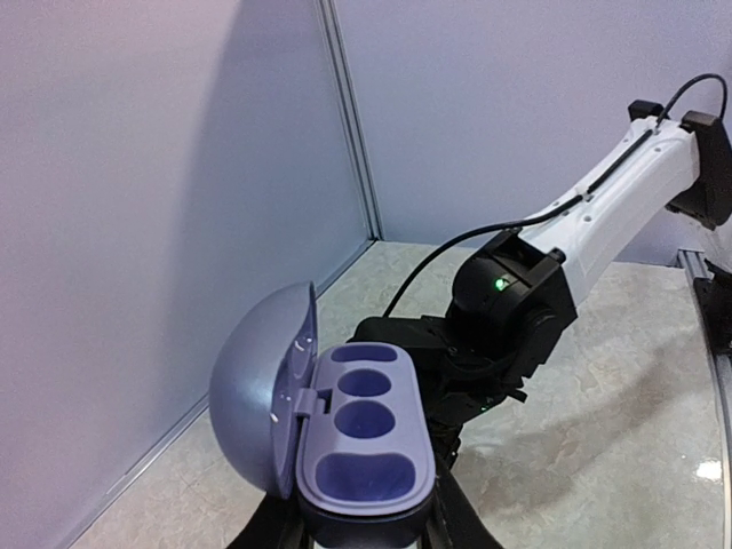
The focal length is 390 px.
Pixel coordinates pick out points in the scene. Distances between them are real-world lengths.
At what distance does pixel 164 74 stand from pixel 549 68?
662 millimetres

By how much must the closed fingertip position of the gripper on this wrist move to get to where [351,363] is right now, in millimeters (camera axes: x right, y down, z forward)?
(-3, -28, 8)

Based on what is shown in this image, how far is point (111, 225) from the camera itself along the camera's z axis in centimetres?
44.2

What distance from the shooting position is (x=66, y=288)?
39.3 centimetres

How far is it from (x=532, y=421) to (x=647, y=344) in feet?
0.76

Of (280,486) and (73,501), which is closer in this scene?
(280,486)

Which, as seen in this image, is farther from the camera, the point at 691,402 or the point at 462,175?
the point at 462,175

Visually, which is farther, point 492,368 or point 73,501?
point 73,501

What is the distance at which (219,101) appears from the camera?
1.855 ft

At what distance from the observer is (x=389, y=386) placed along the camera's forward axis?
0.309 feet

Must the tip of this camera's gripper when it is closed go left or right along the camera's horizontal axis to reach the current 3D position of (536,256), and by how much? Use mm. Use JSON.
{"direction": "right", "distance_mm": 116}

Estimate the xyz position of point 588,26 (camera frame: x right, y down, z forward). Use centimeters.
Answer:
(40.5, -43.6, 52.6)

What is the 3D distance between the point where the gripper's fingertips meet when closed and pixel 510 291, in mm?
175

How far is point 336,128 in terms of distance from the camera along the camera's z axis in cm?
84.5

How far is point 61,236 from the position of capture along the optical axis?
38.2 cm

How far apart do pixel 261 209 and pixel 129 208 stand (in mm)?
255

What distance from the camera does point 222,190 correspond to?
0.60 metres

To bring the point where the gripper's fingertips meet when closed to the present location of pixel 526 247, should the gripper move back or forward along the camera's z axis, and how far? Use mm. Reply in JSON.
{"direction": "forward", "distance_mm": 157}

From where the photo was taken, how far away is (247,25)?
586 millimetres

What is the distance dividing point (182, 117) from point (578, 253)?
0.55 metres

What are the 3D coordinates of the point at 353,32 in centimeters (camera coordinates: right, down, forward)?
(-2.0, -52.8, 76.2)

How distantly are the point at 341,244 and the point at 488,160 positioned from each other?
0.38 meters

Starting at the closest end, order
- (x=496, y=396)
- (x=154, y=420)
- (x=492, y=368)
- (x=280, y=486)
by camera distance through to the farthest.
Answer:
(x=280, y=486) → (x=492, y=368) → (x=496, y=396) → (x=154, y=420)

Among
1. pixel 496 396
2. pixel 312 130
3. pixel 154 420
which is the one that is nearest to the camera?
pixel 496 396

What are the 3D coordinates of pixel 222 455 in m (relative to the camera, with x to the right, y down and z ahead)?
(-0.192, 0.255, 0.469)

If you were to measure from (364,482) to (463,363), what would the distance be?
186 mm

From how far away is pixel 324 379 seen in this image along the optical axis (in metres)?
0.10
